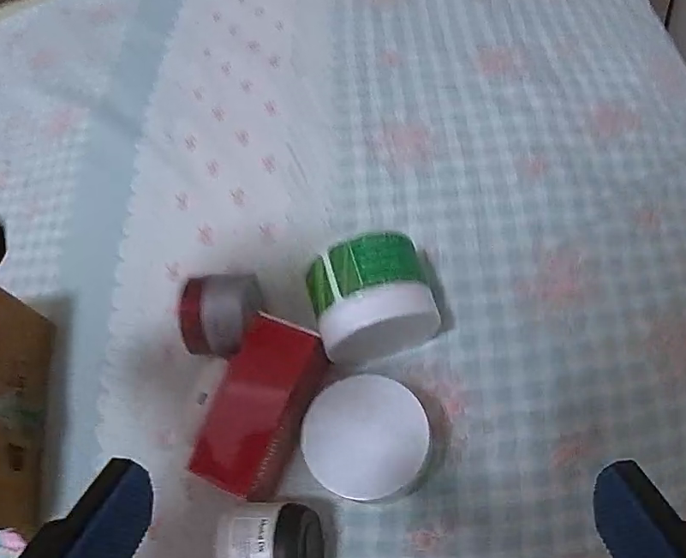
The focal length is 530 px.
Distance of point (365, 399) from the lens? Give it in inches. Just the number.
11.5
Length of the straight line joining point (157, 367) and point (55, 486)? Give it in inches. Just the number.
4.8
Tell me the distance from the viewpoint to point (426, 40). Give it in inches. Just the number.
17.2
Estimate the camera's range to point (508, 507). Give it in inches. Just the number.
10.8
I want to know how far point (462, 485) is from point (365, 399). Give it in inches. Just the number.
3.0
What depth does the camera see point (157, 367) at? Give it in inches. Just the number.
13.9
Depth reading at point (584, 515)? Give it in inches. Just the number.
10.3
